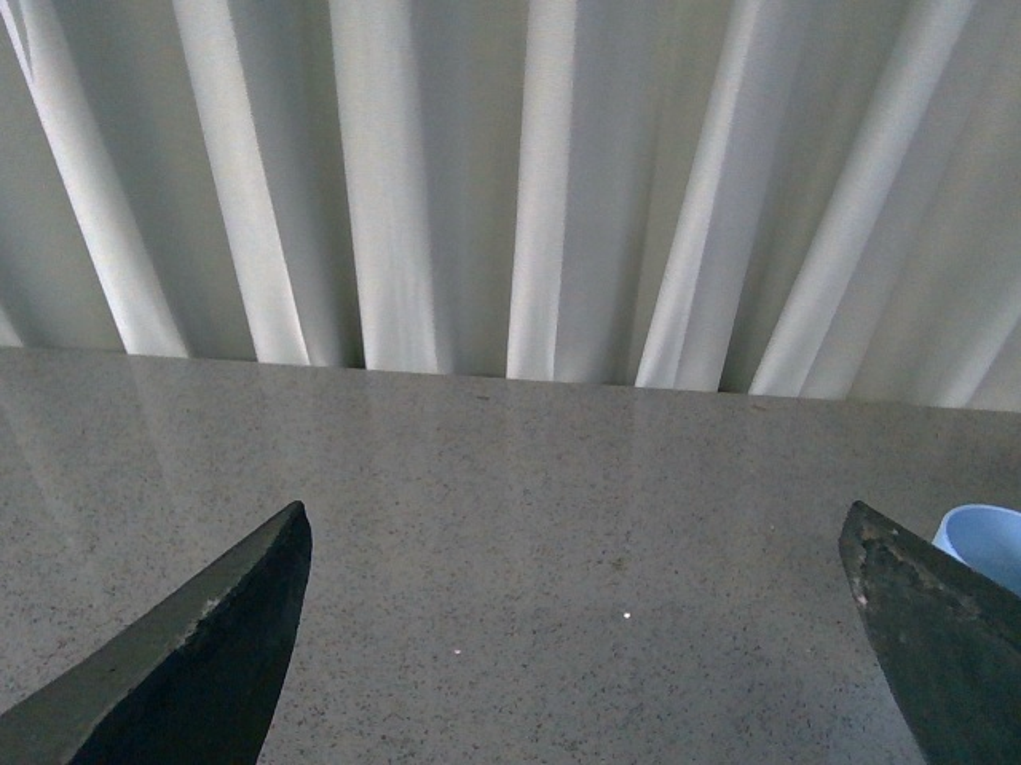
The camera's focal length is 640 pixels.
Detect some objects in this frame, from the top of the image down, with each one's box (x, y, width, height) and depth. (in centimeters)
- white curtain: [0, 0, 1021, 410]; 57.0 cm
- light blue cup: [933, 504, 88, 92]; 37.0 cm

